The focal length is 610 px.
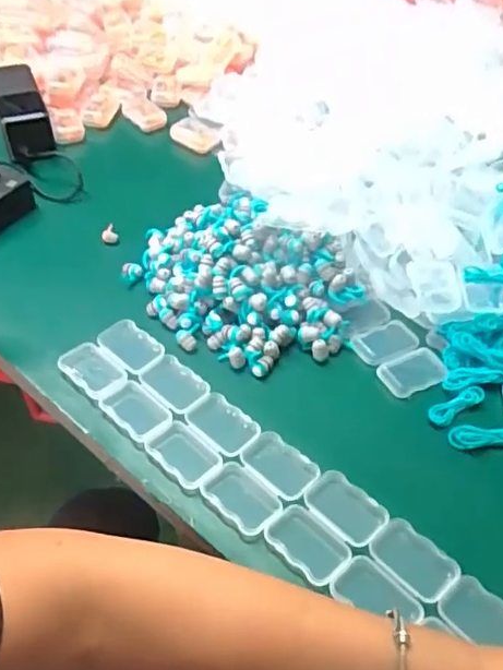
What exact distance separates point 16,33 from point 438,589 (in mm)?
887

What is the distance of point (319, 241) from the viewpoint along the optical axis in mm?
554

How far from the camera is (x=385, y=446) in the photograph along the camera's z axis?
51.8cm

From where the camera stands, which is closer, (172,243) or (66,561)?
(66,561)

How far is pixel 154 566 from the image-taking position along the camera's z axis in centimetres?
28.2

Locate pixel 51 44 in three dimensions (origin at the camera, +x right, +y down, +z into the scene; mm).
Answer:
(-276, -391, 891)

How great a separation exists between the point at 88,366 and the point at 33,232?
209 millimetres

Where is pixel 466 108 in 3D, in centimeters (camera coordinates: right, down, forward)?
(26.4, -27.1, 80.7)

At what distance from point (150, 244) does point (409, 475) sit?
32.7 cm

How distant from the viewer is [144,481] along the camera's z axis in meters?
0.433

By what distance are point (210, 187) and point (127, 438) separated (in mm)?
340

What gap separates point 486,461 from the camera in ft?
1.632

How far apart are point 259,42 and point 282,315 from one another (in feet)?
1.675

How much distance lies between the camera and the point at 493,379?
0.509 m

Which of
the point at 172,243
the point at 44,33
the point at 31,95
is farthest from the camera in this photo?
the point at 44,33

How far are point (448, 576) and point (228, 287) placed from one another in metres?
0.286

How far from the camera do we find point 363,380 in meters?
0.522

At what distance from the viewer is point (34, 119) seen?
70.9 centimetres

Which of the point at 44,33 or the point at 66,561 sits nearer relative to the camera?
the point at 66,561

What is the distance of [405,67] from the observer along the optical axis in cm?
86.9

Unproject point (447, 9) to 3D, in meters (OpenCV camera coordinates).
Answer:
(0.254, -0.413, 0.866)

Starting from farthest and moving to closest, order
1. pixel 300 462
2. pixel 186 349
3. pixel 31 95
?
pixel 31 95 → pixel 186 349 → pixel 300 462

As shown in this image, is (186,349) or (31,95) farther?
(31,95)
